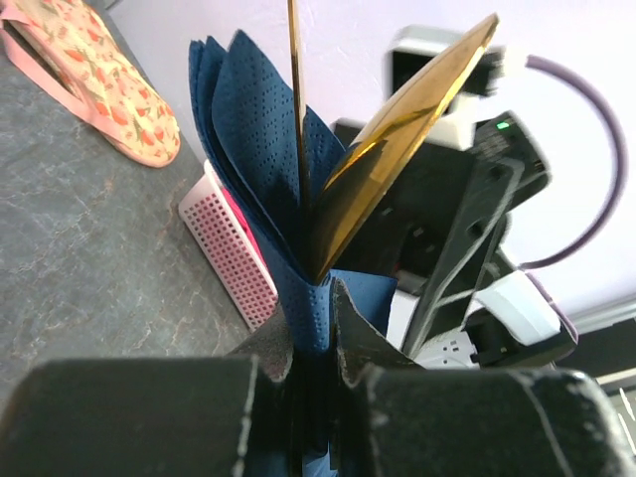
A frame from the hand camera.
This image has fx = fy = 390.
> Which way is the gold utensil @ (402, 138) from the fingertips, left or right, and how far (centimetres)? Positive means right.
2.0
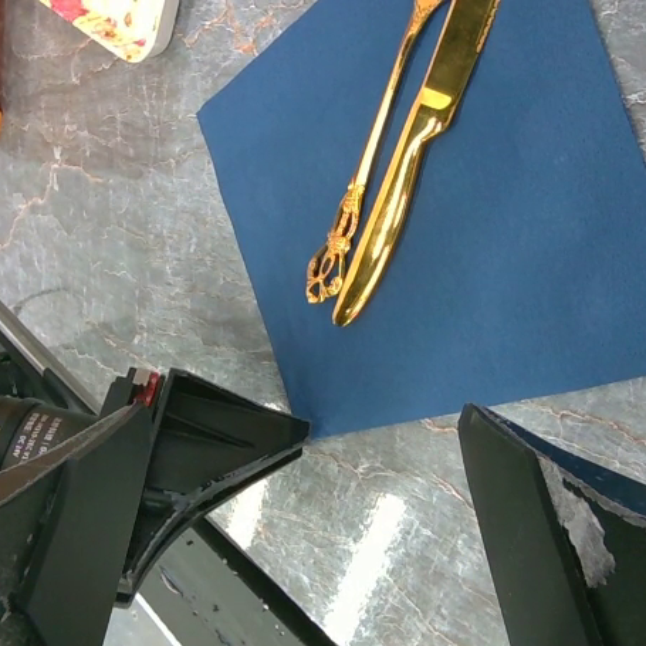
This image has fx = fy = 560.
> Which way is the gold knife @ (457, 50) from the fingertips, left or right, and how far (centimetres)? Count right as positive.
6.1
